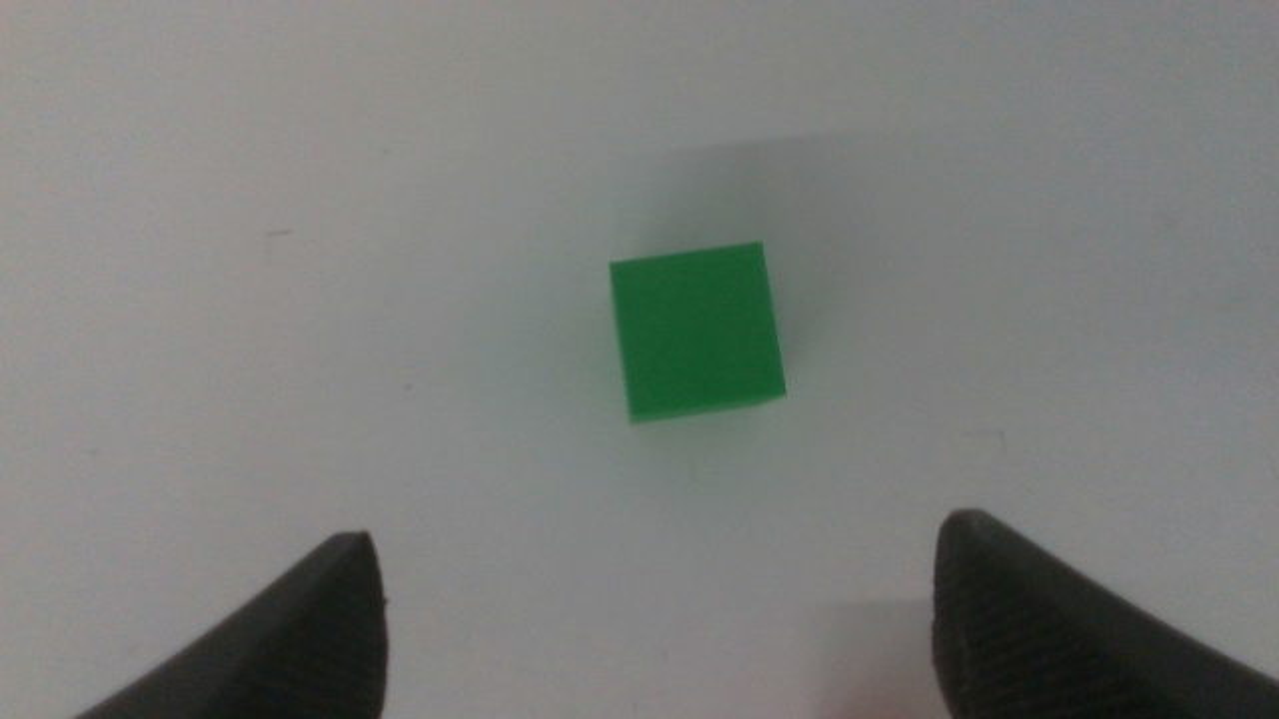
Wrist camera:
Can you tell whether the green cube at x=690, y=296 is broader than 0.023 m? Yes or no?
Yes.
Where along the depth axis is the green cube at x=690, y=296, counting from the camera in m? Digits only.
0.276
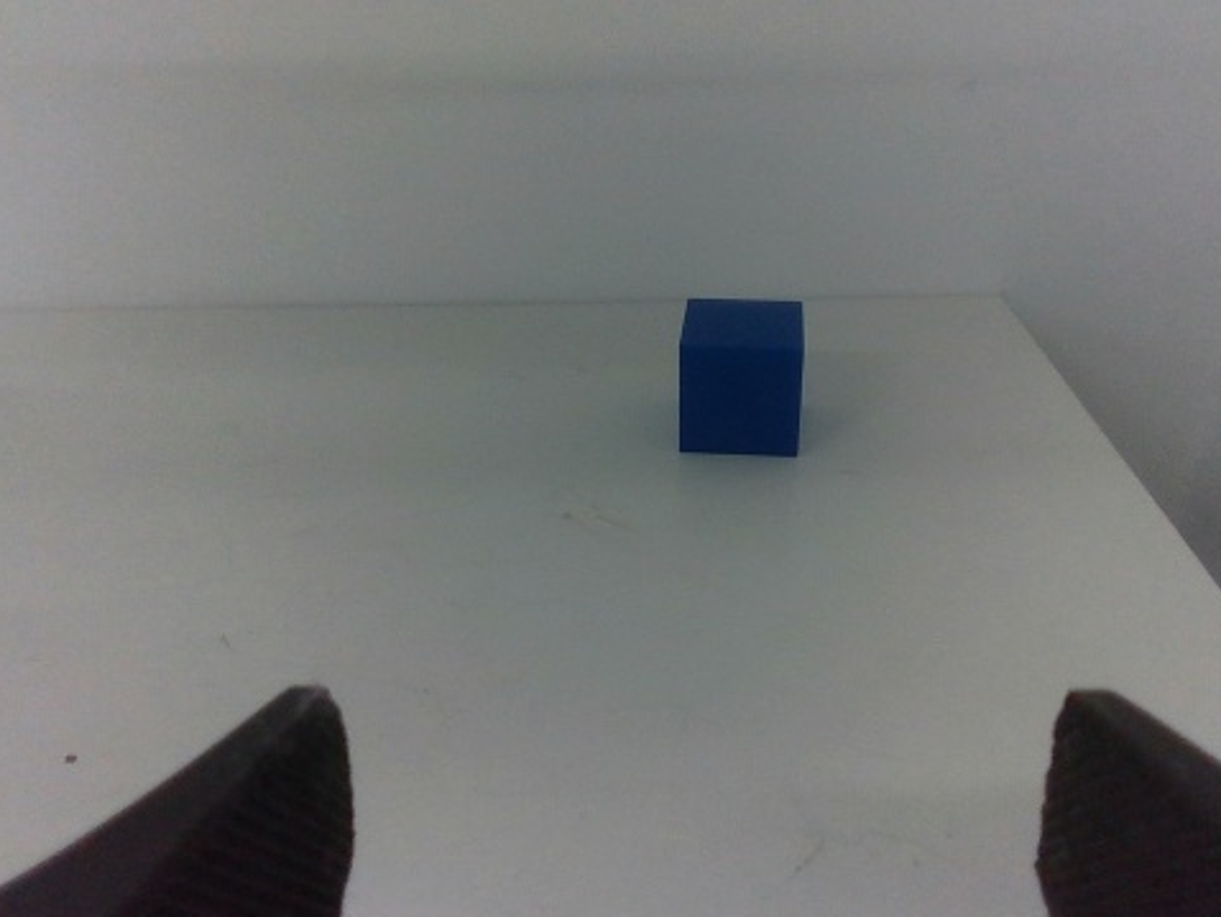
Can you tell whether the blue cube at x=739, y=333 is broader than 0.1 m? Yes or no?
No.
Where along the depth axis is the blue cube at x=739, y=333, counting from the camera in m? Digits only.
0.475
